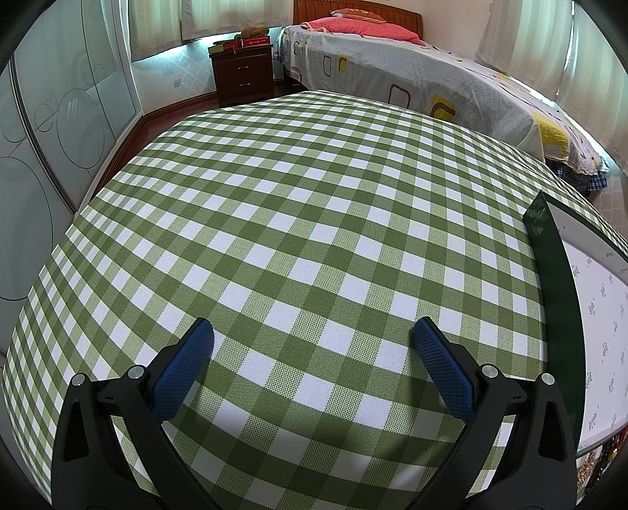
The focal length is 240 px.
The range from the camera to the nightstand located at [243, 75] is 1.40 m.
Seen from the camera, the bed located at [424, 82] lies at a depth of 0.46 m.
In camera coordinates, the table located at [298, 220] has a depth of 0.16 m.
